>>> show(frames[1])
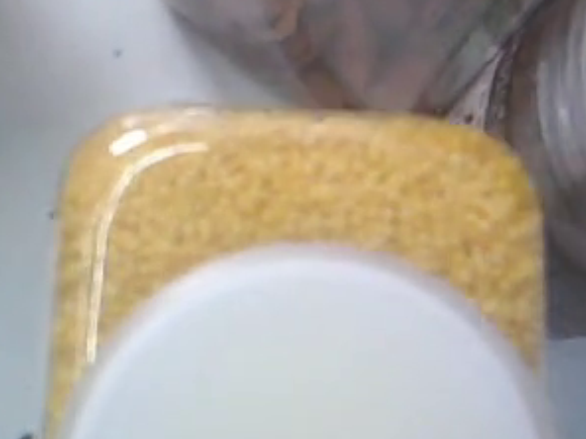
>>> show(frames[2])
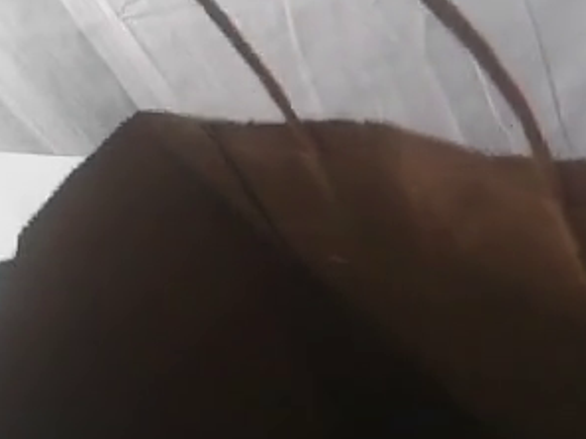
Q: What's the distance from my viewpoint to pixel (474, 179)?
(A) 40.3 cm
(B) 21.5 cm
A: (B)
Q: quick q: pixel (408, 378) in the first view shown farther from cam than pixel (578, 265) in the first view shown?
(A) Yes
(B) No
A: (B)
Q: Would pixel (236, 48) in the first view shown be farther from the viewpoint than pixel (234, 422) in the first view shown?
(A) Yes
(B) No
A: (A)
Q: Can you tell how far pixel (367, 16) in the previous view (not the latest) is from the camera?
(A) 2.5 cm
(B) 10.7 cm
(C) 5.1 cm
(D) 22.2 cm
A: (D)
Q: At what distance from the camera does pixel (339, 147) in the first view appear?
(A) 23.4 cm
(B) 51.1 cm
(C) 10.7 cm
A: (C)
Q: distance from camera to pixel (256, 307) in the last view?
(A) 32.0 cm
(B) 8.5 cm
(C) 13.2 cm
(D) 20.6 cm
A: (A)
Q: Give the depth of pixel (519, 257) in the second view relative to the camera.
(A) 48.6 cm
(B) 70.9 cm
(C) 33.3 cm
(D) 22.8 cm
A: (D)
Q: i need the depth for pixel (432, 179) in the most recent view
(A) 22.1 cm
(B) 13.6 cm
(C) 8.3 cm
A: (A)
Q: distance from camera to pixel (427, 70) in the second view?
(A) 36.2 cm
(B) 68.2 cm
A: (B)
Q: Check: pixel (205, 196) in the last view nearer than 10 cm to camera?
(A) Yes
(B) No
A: (B)
